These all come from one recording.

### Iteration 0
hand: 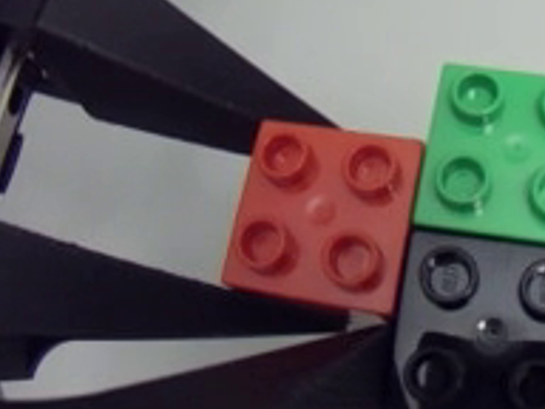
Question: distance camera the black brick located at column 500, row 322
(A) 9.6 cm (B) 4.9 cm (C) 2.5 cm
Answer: A

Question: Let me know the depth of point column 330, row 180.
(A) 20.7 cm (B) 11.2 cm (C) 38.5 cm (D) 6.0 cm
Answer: B

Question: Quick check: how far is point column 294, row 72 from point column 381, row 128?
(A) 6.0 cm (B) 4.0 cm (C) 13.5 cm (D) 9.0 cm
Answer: D


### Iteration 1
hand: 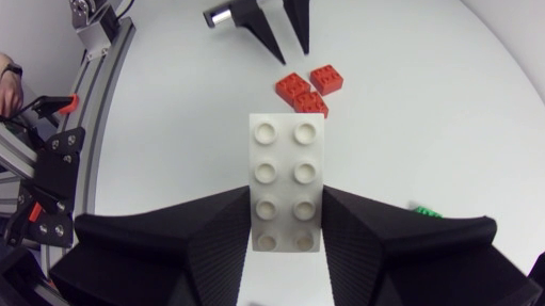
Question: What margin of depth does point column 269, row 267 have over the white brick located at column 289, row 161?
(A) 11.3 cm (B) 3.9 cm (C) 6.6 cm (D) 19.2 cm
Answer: A

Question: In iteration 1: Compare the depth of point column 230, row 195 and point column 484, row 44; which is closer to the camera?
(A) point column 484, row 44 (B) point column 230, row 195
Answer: B

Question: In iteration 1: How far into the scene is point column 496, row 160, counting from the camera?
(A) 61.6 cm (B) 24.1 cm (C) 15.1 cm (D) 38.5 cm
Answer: B

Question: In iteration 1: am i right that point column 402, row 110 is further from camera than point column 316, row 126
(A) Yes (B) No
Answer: A

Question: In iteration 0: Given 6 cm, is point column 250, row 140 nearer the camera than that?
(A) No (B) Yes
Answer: A

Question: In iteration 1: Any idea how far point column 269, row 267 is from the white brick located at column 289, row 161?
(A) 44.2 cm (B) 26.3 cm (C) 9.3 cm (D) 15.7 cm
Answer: D

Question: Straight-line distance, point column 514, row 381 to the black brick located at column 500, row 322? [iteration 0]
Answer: 1.0 cm

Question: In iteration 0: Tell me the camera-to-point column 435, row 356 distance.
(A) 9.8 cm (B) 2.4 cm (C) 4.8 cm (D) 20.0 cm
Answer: A

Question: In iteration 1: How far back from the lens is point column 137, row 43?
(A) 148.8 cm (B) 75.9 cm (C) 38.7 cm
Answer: C

